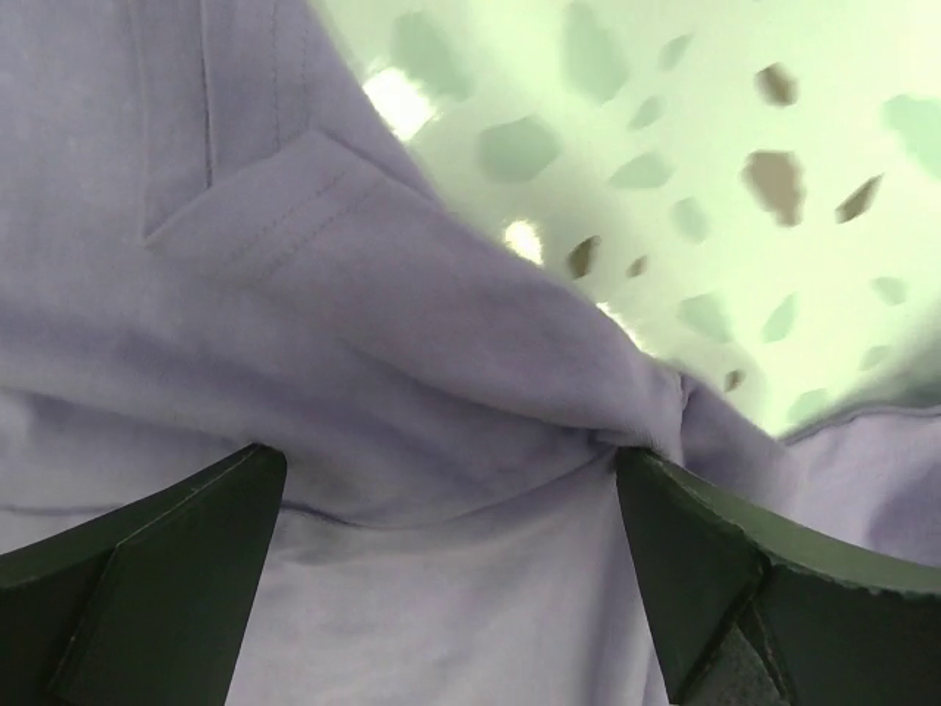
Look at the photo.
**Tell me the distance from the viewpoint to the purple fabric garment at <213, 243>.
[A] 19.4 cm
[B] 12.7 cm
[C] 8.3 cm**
[B]

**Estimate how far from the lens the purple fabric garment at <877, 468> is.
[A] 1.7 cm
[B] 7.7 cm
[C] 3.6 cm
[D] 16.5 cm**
[D]

